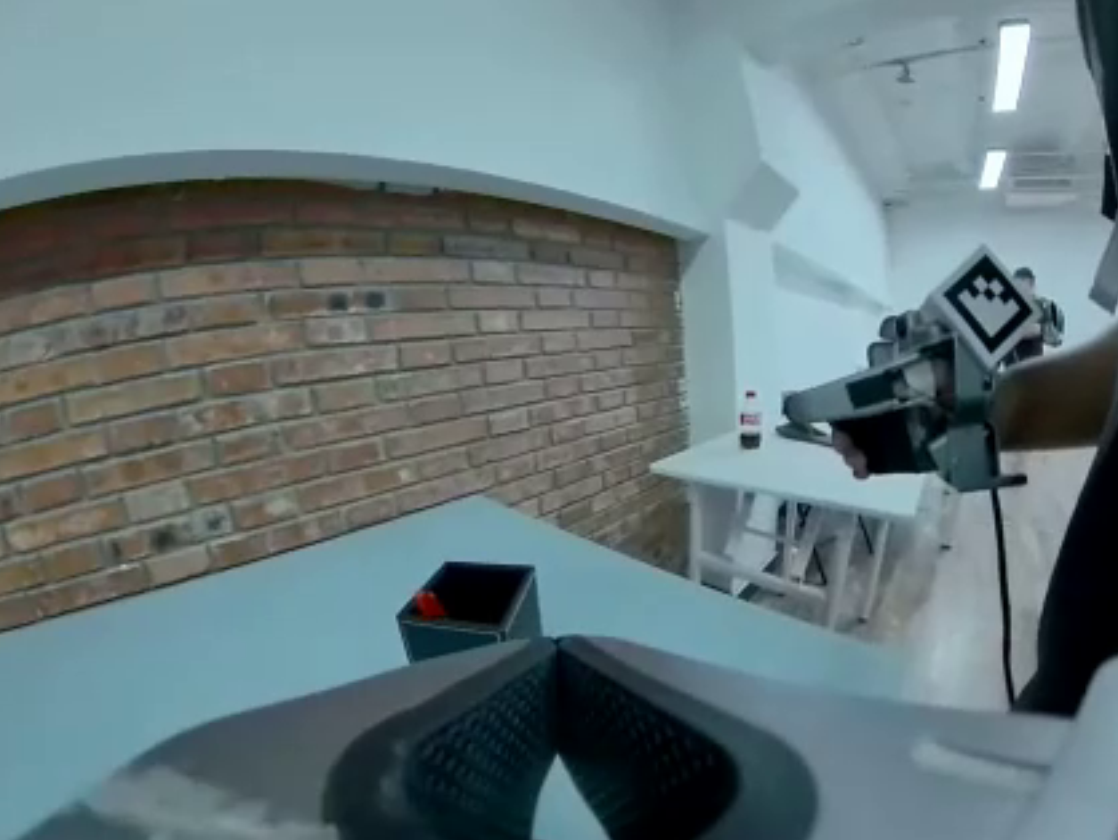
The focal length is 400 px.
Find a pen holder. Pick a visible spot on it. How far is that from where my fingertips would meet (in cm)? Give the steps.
Where the fingertips would meet: at (566, 617), depth ~ 11.0 cm
Pen holder: at (472, 611), depth ~ 33.3 cm
Forward = object depth - fingertip depth = 33.3 - 11.0 = 22.3 cm
Right of the fingertips ~ -6.6 cm
Down from the fingertips ~ 10.4 cm
Total distance = sqrt(forward**2 + right**2 + down**2) = sqrt(22.3**2 + (-6.6)**2 + 10.4**2) = 25.5 cm
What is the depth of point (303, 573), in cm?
55.9
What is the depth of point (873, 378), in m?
0.226
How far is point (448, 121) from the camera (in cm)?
61.3
